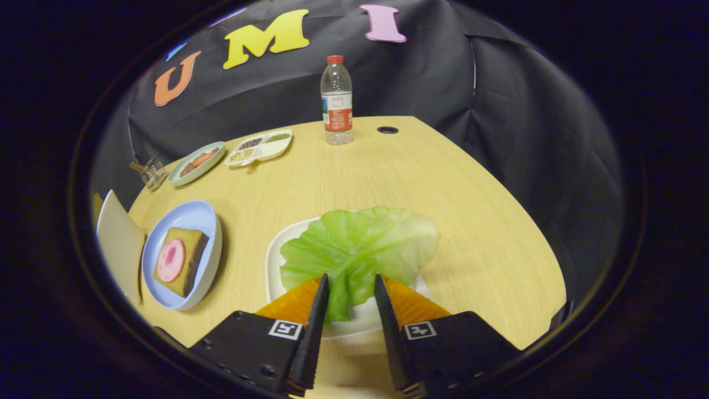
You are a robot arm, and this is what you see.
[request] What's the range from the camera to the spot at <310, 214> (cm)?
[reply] 21.6 cm.
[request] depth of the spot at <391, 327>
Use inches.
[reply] 2.7 in.
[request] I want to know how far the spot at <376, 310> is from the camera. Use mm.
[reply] 128 mm.
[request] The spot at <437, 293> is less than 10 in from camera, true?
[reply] Yes.
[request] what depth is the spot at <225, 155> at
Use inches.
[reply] 15.3 in.
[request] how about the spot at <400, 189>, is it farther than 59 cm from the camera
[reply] No.
